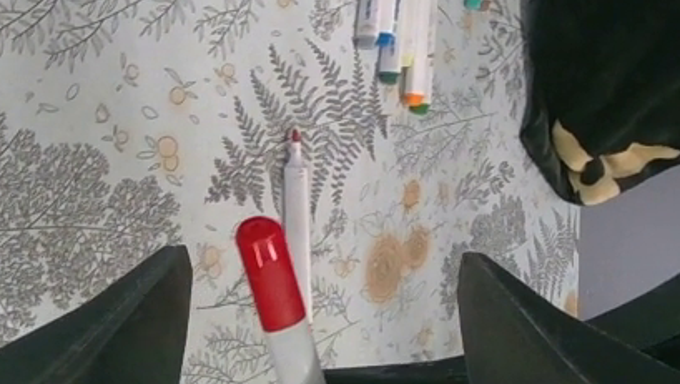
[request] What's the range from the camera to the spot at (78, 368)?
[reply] I'd estimate 8.6cm.
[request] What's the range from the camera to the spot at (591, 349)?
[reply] I'd estimate 9.3cm.
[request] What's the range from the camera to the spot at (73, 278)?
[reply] I'd estimate 28.9cm.
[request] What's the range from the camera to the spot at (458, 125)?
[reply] I'd estimate 53.4cm.
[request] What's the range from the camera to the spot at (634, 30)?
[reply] I'd estimate 55.5cm.
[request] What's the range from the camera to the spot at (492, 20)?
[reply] I'd estimate 56.9cm.
